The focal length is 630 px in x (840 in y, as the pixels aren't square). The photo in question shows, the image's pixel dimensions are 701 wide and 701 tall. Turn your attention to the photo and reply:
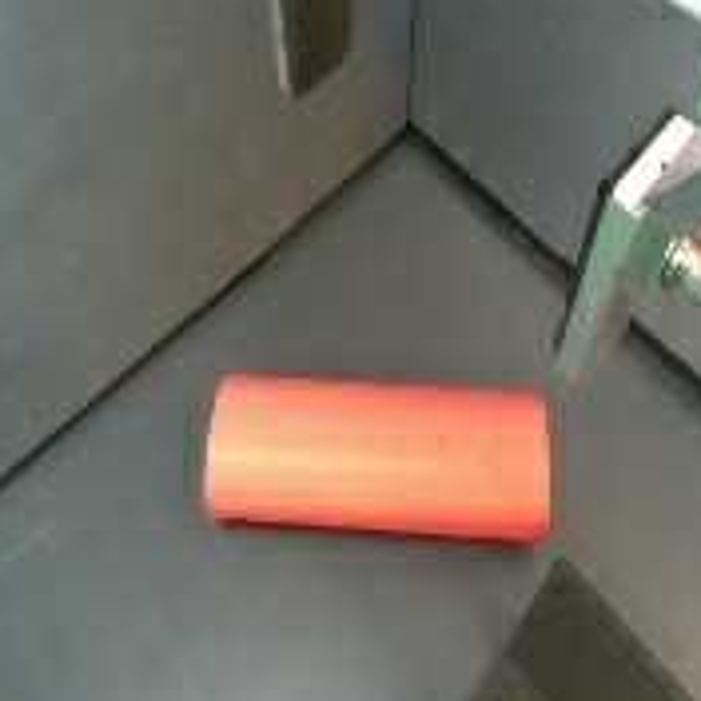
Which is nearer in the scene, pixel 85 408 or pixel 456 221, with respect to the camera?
pixel 85 408

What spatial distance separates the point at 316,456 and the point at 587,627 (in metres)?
0.122

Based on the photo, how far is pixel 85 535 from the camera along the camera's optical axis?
1.001ft

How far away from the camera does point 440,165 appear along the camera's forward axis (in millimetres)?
397

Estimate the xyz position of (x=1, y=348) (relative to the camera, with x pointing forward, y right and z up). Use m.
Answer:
(0.308, -0.166, 0.001)

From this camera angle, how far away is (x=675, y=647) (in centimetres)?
26.4

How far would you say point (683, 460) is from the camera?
300mm

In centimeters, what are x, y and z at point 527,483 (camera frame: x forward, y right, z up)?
(26.5, 7.6, -4.3)

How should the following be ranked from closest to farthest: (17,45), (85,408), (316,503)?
(316,503) < (17,45) < (85,408)

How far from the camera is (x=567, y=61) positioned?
0.343 meters

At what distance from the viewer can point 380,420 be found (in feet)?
0.916

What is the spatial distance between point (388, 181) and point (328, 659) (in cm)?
21.8

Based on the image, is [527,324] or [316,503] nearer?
[316,503]

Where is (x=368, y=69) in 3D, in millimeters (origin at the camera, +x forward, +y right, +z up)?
(387, 12, 133)

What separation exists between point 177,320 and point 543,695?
229 mm

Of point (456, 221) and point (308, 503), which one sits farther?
point (456, 221)

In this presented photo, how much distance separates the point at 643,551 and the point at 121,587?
23.9 cm

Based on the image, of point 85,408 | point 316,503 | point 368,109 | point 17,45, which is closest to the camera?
point 316,503

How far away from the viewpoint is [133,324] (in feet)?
1.100

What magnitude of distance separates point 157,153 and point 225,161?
0.036 meters

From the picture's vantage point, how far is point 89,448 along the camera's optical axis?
1.065 ft

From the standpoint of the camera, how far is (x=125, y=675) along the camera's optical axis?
0.909 feet

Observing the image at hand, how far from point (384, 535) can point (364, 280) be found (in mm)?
116
